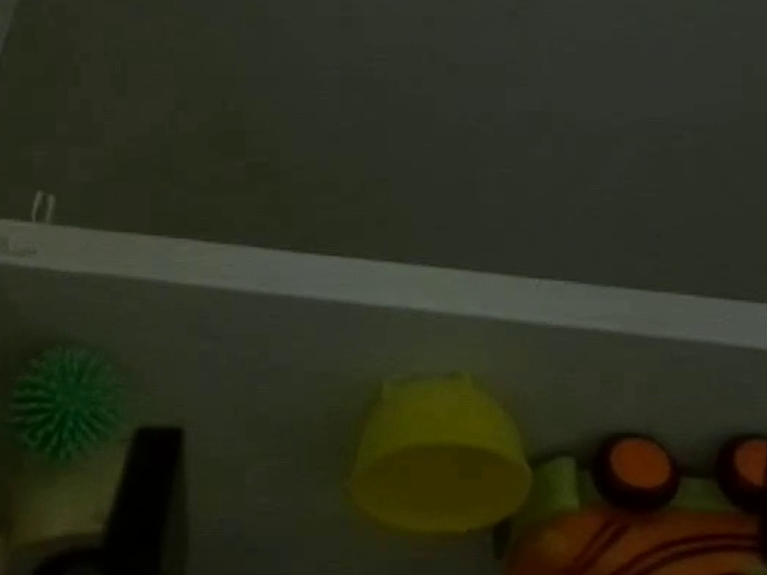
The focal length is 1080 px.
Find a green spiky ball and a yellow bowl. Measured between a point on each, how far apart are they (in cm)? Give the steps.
Green spiky ball: pixel (65, 399), depth ~ 34.9 cm
Yellow bowl: pixel (444, 464), depth ~ 34.8 cm
Difference in the image plane ~ 12.3 cm
Depth difference = 34.9 - 34.8 = 0.1 cm
Straight-line distance = sqrt(difference in the image plane**2 + depth difference**2) = sqrt(12.3**2 + 0.1**2) = 12.3 cm
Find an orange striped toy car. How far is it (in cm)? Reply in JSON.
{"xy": [594, 572], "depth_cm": 36.7}
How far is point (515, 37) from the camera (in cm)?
59.9
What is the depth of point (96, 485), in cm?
37.6
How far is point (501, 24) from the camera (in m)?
0.593
